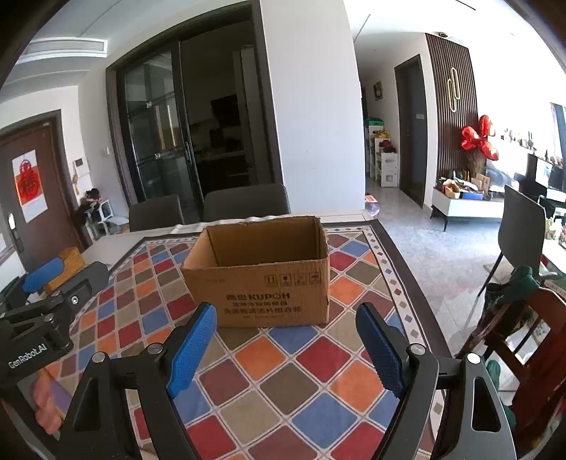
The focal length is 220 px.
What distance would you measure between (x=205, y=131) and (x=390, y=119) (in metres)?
3.00

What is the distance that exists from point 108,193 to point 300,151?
6.342ft

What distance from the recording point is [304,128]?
1.31 meters

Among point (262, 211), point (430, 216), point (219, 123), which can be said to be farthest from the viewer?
point (219, 123)

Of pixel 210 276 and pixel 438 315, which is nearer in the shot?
pixel 210 276

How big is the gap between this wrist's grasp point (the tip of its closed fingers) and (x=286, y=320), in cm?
25.6

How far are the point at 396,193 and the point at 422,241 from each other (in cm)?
154.4

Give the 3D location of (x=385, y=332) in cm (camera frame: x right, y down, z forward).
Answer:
(4.4, 3.9, 8.4)

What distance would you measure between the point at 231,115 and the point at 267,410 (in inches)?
120.83

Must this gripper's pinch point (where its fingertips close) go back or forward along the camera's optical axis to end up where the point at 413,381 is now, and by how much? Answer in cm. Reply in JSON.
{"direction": "back", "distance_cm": 7.5}

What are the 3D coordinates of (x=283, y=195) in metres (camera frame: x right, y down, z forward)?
(-0.009, -0.190, 0.853)

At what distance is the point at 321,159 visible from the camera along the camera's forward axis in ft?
4.64

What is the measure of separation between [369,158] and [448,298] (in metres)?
3.21

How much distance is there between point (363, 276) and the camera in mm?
470

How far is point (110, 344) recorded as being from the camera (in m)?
0.34

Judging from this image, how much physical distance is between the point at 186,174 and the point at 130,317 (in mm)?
1541

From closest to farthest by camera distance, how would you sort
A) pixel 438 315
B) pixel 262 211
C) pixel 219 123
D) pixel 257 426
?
pixel 257 426 < pixel 262 211 < pixel 438 315 < pixel 219 123

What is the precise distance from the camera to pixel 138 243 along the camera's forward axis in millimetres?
787

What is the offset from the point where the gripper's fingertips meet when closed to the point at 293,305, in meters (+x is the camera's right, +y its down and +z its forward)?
(0.011, 0.062, 0.213)

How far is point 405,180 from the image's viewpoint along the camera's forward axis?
309.3 cm

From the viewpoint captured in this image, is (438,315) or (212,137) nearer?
(438,315)

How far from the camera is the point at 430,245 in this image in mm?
1759

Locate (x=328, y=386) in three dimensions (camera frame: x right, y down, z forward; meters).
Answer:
(0.061, 0.209, 0.267)

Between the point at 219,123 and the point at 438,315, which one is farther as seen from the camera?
the point at 219,123

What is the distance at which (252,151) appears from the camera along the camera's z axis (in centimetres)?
164.8

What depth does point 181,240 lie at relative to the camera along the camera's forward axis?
2.474ft

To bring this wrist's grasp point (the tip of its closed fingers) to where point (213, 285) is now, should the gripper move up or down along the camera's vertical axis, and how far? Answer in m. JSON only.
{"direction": "down", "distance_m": 0.029}
